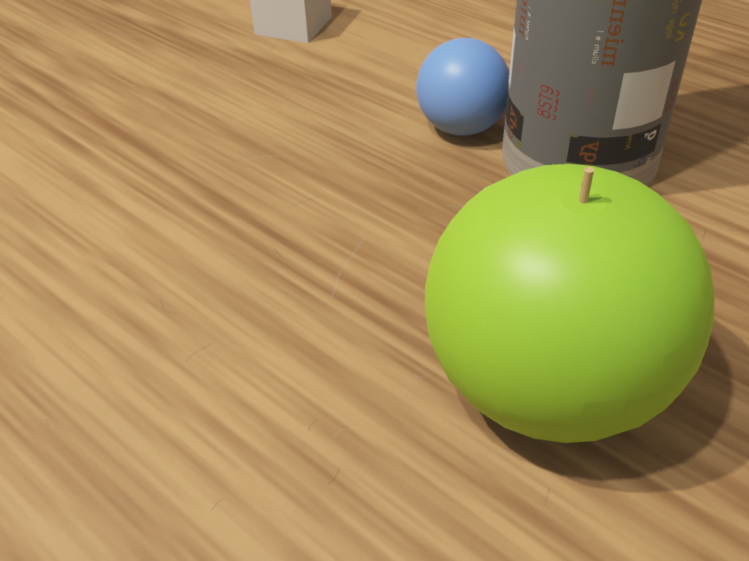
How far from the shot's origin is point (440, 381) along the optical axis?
0.271 metres

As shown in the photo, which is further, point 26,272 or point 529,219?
point 26,272

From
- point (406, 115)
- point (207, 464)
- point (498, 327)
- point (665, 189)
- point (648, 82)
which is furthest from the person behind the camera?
point (406, 115)

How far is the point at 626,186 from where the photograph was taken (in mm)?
224

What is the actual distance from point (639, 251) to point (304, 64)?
267 mm

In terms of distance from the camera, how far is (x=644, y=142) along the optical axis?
0.322 metres

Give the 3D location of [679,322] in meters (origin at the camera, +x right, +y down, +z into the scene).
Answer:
(0.078, 0.011, 0.208)

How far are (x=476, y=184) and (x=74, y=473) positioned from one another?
0.646 feet

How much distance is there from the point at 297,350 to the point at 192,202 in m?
0.099

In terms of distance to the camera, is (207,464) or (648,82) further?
(648,82)

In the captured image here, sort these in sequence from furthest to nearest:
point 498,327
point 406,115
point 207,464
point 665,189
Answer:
point 406,115 → point 665,189 → point 207,464 → point 498,327

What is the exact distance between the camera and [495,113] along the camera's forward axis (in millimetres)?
356

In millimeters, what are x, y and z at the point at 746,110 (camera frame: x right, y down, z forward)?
(177, -81, 385)

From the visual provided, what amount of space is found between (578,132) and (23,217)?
23.1 centimetres

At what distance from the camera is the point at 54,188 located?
0.356 m

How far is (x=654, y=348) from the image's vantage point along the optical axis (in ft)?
0.675

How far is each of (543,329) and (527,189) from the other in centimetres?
4.2

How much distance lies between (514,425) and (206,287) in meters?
0.136

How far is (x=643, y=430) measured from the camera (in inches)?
10.04

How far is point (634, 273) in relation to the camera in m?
0.204

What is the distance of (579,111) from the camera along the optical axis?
0.309 m

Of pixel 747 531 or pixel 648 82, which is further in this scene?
pixel 648 82

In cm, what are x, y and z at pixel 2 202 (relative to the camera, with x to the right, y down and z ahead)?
(-16.0, -3.3, 34.9)
